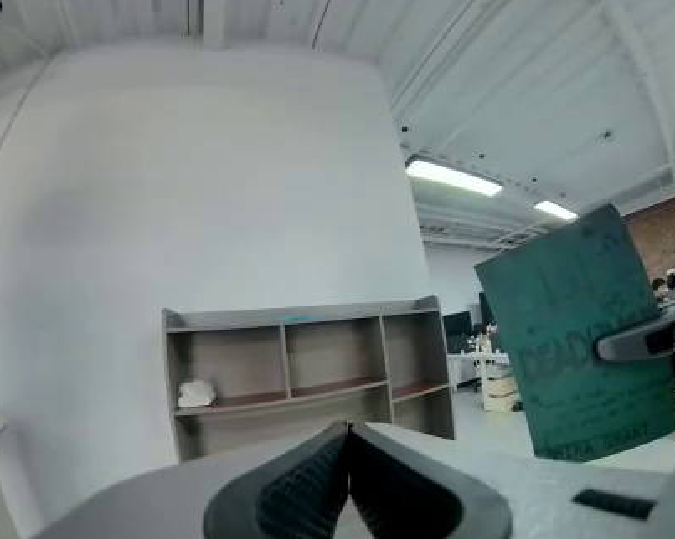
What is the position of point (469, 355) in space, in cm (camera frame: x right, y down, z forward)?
(168.9, 106.8, 284.9)

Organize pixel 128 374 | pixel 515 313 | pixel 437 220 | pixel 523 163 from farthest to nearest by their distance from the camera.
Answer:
pixel 437 220
pixel 523 163
pixel 128 374
pixel 515 313

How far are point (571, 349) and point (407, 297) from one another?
2.630ft

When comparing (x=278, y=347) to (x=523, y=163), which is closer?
(x=278, y=347)

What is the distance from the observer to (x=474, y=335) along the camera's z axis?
122.14 inches

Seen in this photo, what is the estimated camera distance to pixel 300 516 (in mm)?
57

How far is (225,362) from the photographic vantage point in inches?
27.46

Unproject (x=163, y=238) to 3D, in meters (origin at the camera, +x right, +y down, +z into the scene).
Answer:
(-0.564, -0.113, 0.735)

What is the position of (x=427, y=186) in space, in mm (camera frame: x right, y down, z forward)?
(1084, -1024, 2933)

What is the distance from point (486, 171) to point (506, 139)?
574 mm

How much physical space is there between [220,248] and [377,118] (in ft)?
3.463

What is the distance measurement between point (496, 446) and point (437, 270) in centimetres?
302.5

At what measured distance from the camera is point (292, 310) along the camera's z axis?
808mm

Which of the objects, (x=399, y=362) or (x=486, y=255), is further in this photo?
(x=486, y=255)

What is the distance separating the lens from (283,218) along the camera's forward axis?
0.901 meters

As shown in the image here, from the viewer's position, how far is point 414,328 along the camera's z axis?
95.3 centimetres

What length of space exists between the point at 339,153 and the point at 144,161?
77.7 centimetres

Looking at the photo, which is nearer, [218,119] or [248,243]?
[248,243]

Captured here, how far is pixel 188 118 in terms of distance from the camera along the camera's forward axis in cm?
89.1

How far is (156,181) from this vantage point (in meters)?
0.779

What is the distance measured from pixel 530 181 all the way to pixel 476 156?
46.13 inches

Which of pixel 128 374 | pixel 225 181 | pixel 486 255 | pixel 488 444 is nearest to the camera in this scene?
pixel 128 374

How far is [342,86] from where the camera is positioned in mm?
1255
